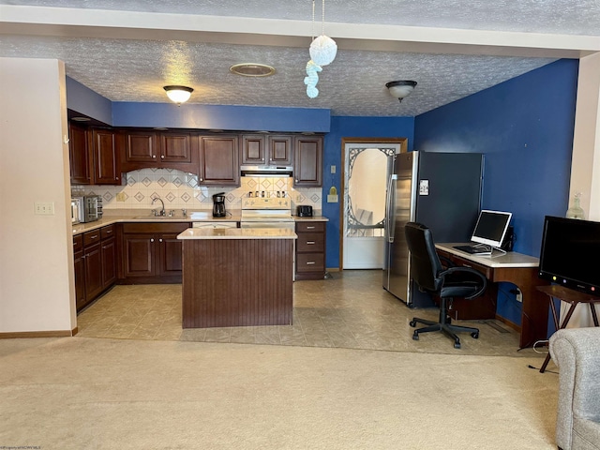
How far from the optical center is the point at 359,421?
7.47ft

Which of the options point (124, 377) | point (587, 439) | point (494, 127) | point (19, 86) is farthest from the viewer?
point (494, 127)

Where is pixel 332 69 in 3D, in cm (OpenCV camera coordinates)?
(29, -139, 352)

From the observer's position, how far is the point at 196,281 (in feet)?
11.9

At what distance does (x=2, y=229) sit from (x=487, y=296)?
4.57m

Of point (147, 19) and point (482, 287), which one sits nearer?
point (147, 19)

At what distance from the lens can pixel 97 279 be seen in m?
4.51

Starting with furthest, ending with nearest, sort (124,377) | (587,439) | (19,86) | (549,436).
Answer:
(19,86) > (124,377) > (549,436) > (587,439)

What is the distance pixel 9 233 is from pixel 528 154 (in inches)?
183

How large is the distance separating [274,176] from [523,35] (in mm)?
3738

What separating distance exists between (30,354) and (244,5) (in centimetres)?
305

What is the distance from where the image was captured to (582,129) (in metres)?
3.00

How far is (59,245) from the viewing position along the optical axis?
3.42m

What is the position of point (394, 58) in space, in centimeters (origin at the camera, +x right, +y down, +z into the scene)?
(78, -137, 324)

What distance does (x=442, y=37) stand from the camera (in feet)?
8.60

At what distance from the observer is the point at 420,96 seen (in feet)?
15.1

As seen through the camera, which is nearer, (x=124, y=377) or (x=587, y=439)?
(x=587, y=439)

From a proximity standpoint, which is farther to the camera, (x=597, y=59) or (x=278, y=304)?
(x=278, y=304)

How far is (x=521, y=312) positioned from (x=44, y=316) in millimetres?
4239

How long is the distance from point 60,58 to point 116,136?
203cm

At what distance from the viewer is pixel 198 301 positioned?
3.67 metres

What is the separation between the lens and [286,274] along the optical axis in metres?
3.72

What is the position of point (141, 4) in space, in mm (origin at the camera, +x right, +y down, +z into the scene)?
(-932, -1294, 2307)
